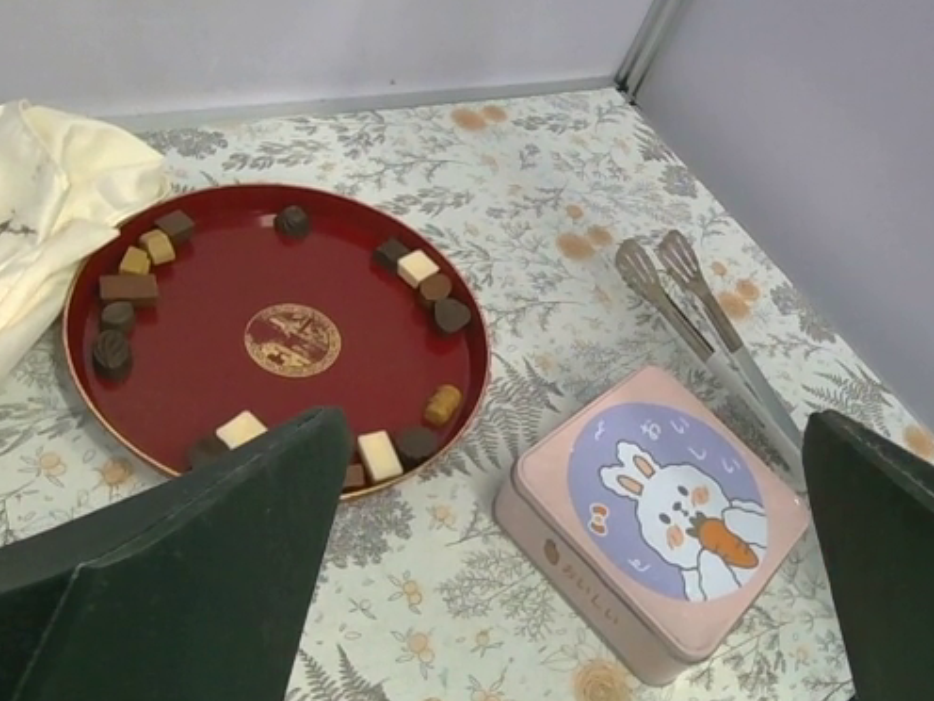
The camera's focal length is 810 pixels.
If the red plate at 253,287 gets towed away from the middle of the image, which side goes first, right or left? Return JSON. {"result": "left"}
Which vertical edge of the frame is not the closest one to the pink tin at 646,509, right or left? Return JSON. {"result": "left"}
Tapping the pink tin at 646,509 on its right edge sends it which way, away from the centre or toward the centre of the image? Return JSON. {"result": "toward the centre"}
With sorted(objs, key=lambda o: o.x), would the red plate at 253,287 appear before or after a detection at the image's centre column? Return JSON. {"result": "before"}
